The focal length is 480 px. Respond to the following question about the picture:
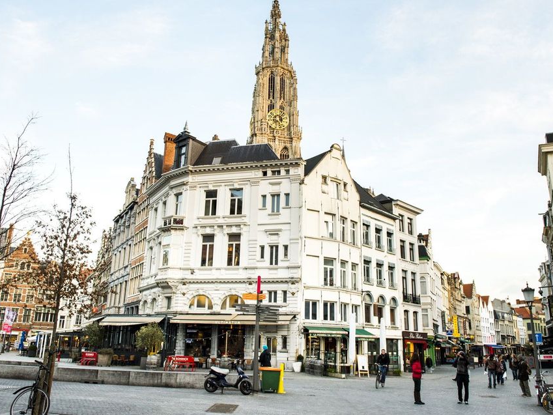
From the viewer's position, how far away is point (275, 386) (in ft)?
54.7

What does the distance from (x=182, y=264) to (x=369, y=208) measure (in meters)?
15.8

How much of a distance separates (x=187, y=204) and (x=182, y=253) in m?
3.70

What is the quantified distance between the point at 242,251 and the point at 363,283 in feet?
33.1

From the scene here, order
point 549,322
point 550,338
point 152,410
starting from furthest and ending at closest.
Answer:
point 549,322
point 550,338
point 152,410

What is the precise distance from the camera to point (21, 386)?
52.2 ft

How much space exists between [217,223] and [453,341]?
46.9 metres

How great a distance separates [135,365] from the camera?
3119 cm

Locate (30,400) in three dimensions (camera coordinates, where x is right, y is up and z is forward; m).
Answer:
(-4.72, -3.70, 9.04)

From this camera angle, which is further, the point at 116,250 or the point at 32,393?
the point at 116,250

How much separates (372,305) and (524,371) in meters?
18.4

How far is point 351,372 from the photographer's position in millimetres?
28264

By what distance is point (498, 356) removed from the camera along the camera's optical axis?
27.8 metres

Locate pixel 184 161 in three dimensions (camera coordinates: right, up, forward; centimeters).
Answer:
(-732, 366, 3747)

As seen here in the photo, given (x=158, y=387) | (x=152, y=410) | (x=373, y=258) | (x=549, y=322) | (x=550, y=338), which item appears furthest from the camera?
(x=549, y=322)

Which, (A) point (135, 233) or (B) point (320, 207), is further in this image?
(A) point (135, 233)

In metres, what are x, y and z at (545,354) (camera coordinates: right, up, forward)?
(22.88, -12.47, 41.03)

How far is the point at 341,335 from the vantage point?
32.4 meters

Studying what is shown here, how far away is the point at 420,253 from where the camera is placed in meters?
52.7

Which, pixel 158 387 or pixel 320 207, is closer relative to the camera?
pixel 158 387

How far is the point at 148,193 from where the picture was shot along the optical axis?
4126 centimetres

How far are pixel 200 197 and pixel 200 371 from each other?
1350 centimetres

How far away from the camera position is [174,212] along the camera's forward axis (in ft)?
117
